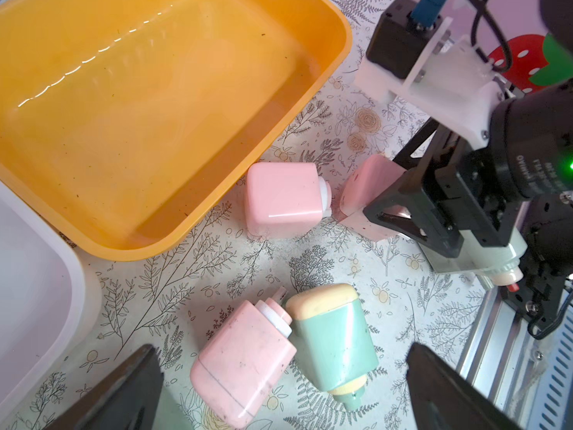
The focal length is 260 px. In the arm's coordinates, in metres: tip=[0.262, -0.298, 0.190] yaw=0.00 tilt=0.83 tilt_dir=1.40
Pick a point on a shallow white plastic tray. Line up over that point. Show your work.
Shallow white plastic tray: at (11, 293)
Going straight down, the gripper lands at: (261, 329)
Offset right in the image ≈ -0.214 m
Offset up in the image ≈ 0.025 m
Image right, in the arm's axes = (cos(yaw), sin(yaw)) = (cos(0.00), sin(0.00)) = (1.000, 0.000)
Image up, in the arm's axes = (-sin(yaw), cos(yaw)) = (0.000, 1.000)
Move = offset right * image right + offset up * image up = -0.214 * (1.000, 0.000) + 0.025 * (0.000, 1.000) = (-0.214, 0.025) m
Target = tip + move = (0.262, -0.298) + (-0.214, 0.025) = (0.048, -0.273) m
Distance to move = sqrt((-0.214)^2 + 0.025^2) = 0.215 m
Already lined up (within 0.02 m)? 0.215 >= 0.02, so no
